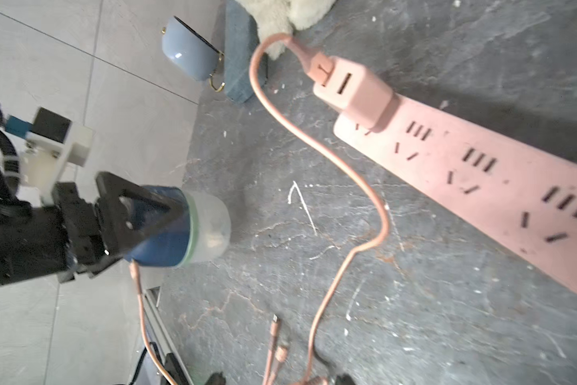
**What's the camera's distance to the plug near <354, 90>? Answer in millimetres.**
It's 166 mm away.

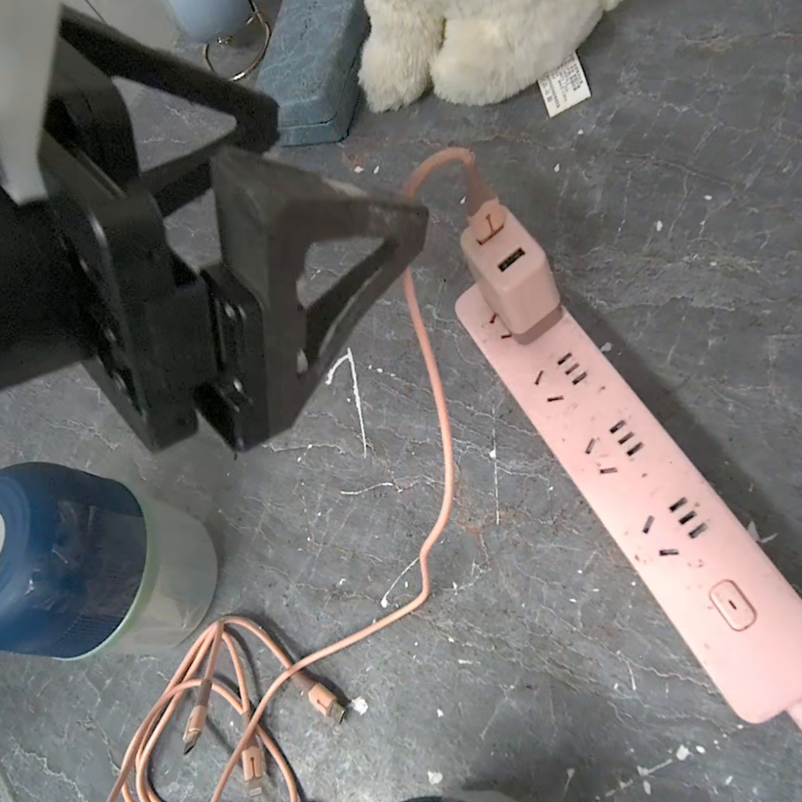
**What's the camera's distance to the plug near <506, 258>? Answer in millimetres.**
It's 257 mm away.

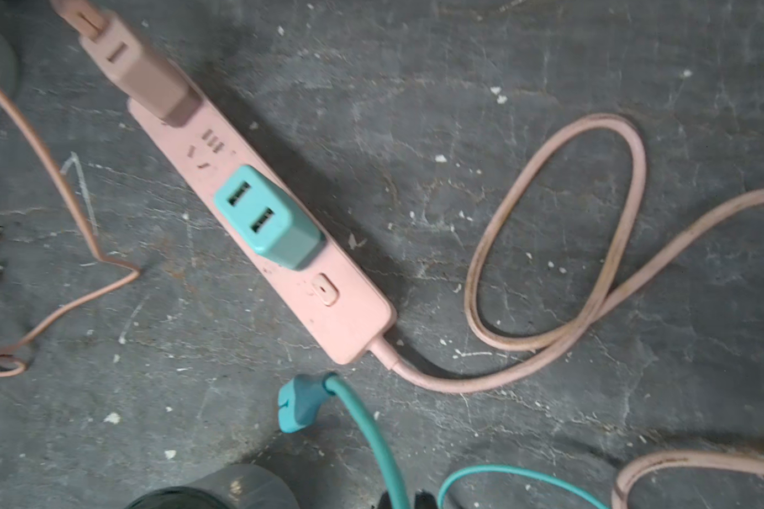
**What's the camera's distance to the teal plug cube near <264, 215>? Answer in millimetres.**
It's 177 mm away.

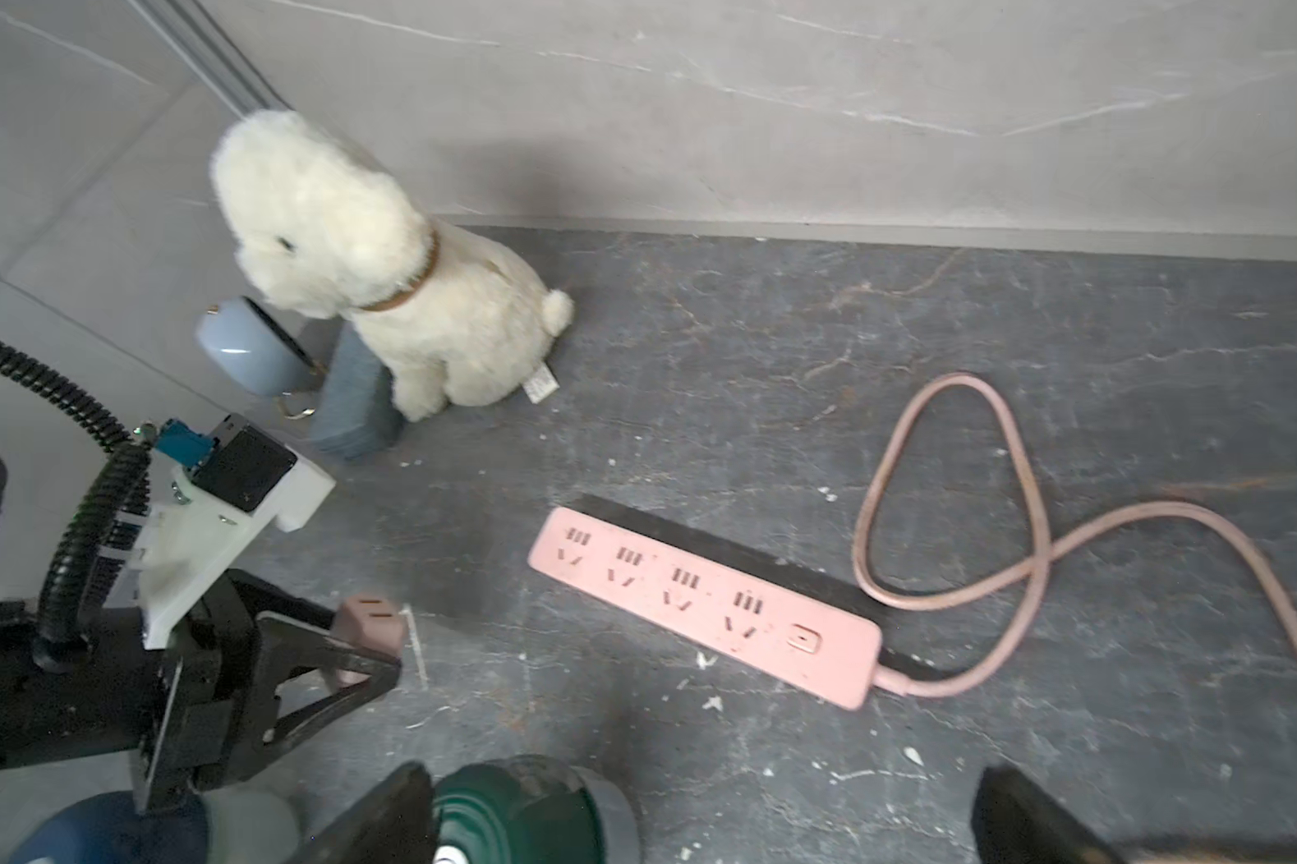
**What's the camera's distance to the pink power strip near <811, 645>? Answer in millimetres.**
It's 296 mm away.

